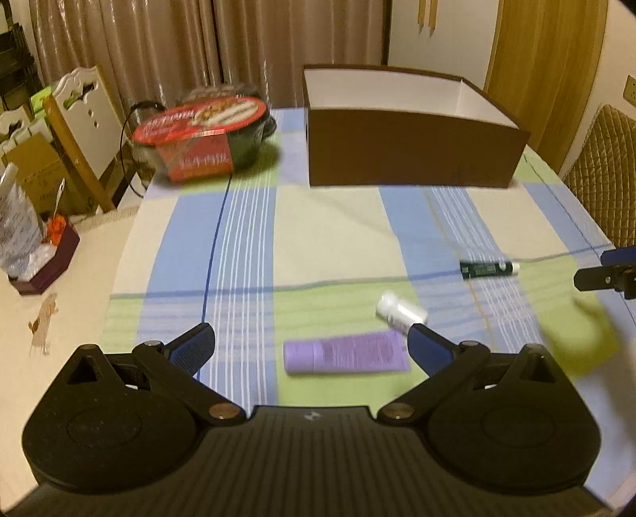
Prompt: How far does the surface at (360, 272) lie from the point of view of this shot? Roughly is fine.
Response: About 32 cm.

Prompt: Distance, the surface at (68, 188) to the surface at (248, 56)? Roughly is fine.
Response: About 102 cm.

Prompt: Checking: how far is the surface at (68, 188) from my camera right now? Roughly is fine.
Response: About 74 cm.

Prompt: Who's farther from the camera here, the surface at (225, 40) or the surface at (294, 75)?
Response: The surface at (294, 75).

